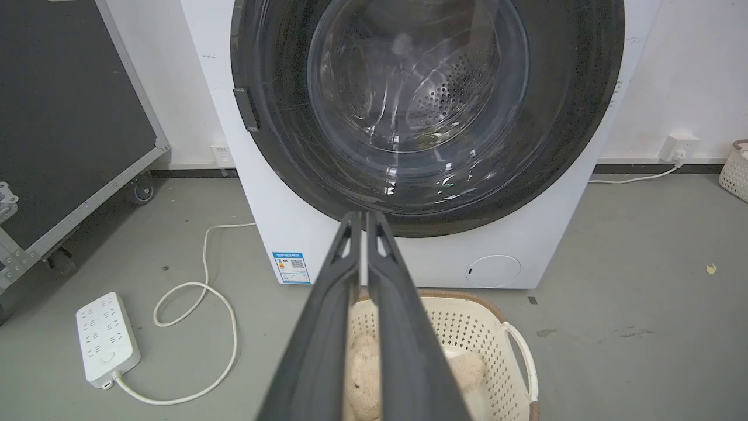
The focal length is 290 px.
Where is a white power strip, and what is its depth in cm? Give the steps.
Pixel: (110, 351)
Endpoints: (81, 349), (132, 332)
Span in the image = sqrt((132 - 81)^2 + (349 - 332)^2) = 54 px
Actual span: about 10.8 cm
Depth = focal length * actual span / span in the image = 290 * 10.8 / 54 = 58.0 cm
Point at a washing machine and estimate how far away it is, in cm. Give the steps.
Pixel: (419, 110)
Endpoints: (228, 144), (603, 144)
Span in the image = 603 - 228 = 375 px
Actual span: about 59.0 cm
Depth = focal length * actual span / span in the image = 290 * 59.0 / 375 = 45.6 cm
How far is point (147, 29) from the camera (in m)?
0.840
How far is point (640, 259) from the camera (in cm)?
72.0
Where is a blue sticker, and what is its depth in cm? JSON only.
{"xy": [289, 261], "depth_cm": 63.4}
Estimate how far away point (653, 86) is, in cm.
83.9
